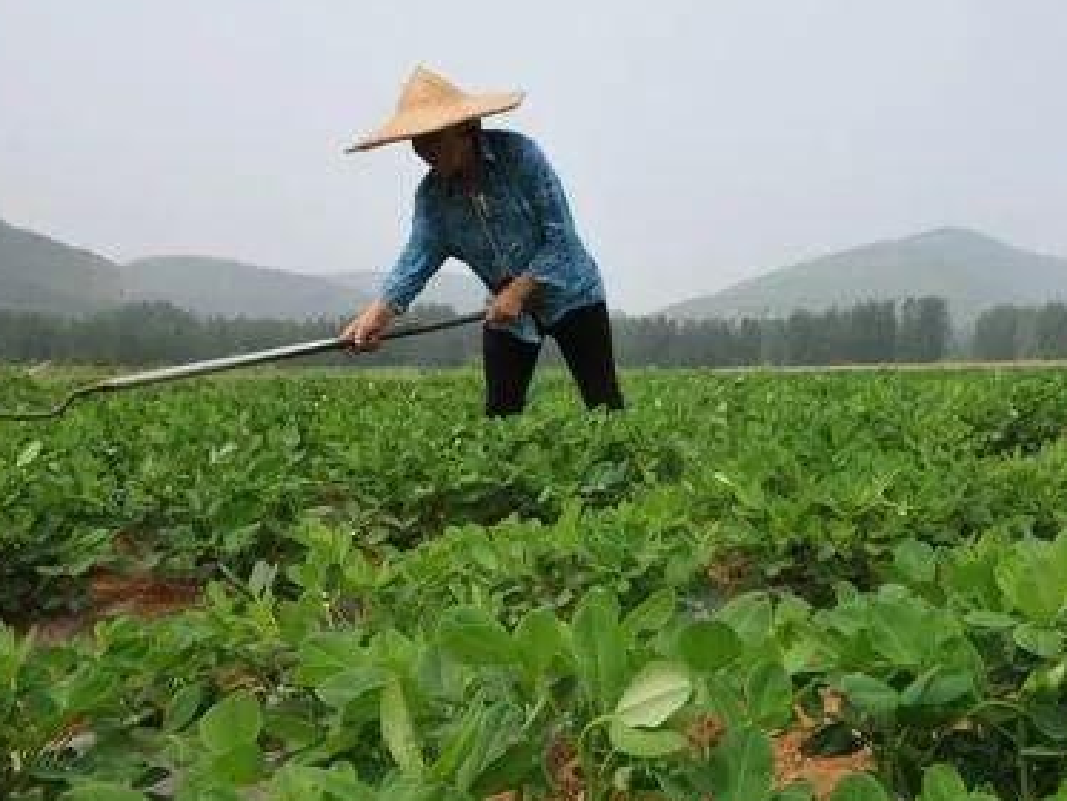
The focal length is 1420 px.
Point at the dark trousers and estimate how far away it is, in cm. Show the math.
Location: (570, 344)
Endpoints: (484, 376), (613, 350)
Apparent span = √((613 - 484)² + (376 - 350)²) = 132 px
Real span ≈ 31.7 cm
Depth = focal length · real span / apparent span = 1420 · 31.7 / 132 = 341.0 cm
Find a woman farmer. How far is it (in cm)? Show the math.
Location: (496, 244)
Endpoints: (413, 70), (593, 407)
Apparent span = √((593 - 413)² + (407 - 70)²) = 382 px
Real span ≈ 87.8 cm
Depth = focal length · real span / apparent span = 1420 · 87.8 / 382 = 326.4 cm
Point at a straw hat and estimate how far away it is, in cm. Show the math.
Location: (436, 110)
Endpoints: (347, 150), (524, 92)
Apparent span = √((524 - 347)² + (150 - 92)²) = 186 px
Real span ≈ 41.1 cm
Depth = focal length · real span / apparent span = 1420 · 41.1 / 186 = 313.8 cm
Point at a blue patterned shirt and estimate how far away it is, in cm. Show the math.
Location: (502, 236)
Endpoints: (413, 207), (596, 264)
Apparent span = √((596 - 413)² + (264 - 207)²) = 192 px
Real span ≈ 44.1 cm
Depth = focal length · real span / apparent span = 1420 · 44.1 / 192 = 326.2 cm
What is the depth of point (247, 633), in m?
1.51
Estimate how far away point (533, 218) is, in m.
3.29
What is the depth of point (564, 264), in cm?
328.1
